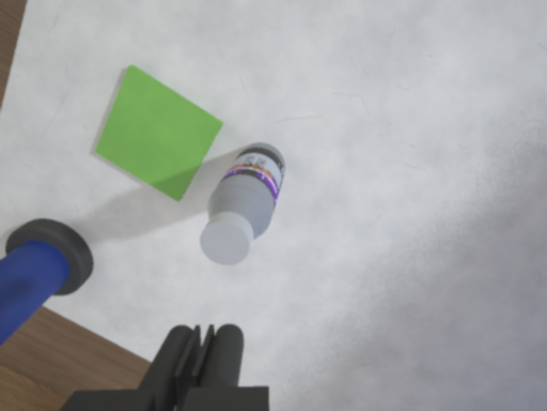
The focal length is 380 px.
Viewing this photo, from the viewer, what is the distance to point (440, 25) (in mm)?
282

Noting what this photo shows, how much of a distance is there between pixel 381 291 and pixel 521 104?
21.0 centimetres

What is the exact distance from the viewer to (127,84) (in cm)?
32.2

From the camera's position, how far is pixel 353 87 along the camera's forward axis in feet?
1.01

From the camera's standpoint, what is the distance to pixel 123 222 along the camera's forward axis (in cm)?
39.2

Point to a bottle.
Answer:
[243,203]

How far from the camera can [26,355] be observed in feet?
5.57

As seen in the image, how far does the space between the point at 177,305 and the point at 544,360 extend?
0.40 m

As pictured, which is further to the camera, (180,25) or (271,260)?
(271,260)

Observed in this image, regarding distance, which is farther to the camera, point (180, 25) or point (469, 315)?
point (469, 315)

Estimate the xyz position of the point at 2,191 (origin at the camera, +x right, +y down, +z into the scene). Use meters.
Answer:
(-0.285, -0.015, 0.394)

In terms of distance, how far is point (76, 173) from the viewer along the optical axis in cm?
37.5

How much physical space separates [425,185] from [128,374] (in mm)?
1717

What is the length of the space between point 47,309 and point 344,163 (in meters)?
1.65

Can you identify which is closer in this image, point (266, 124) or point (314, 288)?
point (266, 124)

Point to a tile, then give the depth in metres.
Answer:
(157,134), 0.338 metres

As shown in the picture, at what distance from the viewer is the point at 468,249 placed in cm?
35.7

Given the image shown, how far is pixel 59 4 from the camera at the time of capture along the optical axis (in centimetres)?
30.9

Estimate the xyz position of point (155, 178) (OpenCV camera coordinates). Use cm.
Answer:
(-11.2, -2.6, 35.7)
